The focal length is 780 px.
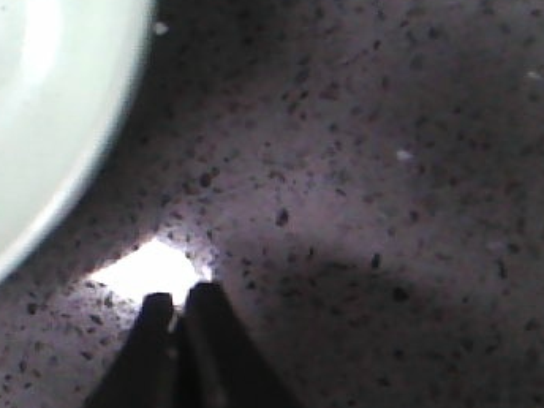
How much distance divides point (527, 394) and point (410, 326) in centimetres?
2.4

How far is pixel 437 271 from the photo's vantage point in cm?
16.0

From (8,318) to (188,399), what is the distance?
8.4 centimetres

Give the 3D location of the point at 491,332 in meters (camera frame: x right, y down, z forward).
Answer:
(0.041, 0.024, 0.159)

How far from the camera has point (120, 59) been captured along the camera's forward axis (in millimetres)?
114

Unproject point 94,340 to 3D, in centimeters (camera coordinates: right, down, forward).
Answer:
(-3.7, 2.9, 16.3)

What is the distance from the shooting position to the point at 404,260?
0.160 m

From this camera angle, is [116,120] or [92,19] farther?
[92,19]

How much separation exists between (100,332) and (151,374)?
0.078 m

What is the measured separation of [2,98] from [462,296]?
3.97 inches

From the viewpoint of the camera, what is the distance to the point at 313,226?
161 mm

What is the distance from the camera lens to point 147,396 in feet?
0.276

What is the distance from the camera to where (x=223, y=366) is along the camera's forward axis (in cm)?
9.0

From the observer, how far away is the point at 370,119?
16.0cm

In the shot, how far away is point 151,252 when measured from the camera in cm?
16.2

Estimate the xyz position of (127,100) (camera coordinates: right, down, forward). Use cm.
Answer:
(-2.2, -1.6, 11.7)

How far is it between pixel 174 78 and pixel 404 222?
0.055 metres

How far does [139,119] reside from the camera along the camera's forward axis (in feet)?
0.531

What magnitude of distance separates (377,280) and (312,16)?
2.16 inches
